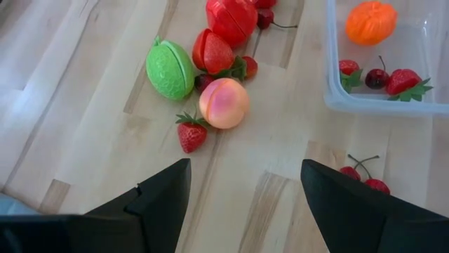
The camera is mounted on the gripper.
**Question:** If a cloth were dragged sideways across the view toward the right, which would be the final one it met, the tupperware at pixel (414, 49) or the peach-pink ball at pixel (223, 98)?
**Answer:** the tupperware

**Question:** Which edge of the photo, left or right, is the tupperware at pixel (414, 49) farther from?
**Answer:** left

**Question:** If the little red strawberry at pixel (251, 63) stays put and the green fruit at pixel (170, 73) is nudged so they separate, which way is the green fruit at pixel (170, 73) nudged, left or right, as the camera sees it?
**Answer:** left

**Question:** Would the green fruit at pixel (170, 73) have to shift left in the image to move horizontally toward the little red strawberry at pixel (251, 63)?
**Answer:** no

